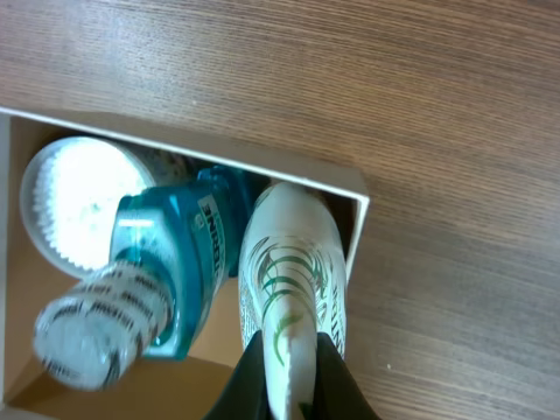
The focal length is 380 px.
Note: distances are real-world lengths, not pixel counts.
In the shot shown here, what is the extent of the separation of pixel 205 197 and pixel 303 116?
11.1 cm

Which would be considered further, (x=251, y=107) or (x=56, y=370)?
(x=251, y=107)

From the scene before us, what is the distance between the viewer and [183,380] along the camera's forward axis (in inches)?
11.90

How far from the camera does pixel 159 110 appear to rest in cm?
27.7

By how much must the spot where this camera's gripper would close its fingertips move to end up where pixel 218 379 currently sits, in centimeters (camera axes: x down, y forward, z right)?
(10.2, 21.3, -5.4)

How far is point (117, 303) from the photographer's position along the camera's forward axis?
0.395 ft

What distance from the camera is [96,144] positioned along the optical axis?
20.0 cm

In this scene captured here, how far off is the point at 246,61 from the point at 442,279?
0.688 ft

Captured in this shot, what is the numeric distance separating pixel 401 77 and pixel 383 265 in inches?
5.23

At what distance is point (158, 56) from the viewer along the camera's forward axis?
0.268 meters

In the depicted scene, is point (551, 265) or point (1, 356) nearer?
point (1, 356)

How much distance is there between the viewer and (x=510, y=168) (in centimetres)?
24.9

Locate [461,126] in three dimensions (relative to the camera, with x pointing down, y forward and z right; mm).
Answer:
(-56, 248, 122)

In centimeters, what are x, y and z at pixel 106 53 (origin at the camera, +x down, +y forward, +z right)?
(-11.1, 27.3, -12.2)

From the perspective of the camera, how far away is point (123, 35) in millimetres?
269

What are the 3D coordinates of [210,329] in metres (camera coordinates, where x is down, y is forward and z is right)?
(0.097, 0.310, -0.056)

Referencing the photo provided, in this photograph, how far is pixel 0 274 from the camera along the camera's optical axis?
0.208 metres

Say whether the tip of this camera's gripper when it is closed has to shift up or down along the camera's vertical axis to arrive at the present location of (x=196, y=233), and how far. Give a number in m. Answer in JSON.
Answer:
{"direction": "up", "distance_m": 0.025}

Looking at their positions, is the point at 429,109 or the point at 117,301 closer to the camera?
the point at 117,301

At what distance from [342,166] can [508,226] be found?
0.125 m

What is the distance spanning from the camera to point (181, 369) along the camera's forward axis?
31.1 cm

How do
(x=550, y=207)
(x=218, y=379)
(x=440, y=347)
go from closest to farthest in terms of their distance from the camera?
1. (x=550, y=207)
2. (x=440, y=347)
3. (x=218, y=379)

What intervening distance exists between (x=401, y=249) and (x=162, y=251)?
183mm

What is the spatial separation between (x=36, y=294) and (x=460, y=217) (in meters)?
0.279

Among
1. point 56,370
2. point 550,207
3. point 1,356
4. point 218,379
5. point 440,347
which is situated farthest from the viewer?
point 218,379

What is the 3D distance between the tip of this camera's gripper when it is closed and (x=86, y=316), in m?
0.064

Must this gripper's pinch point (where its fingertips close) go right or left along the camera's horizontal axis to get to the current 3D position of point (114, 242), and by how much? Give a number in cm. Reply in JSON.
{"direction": "left", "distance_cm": 6.9}
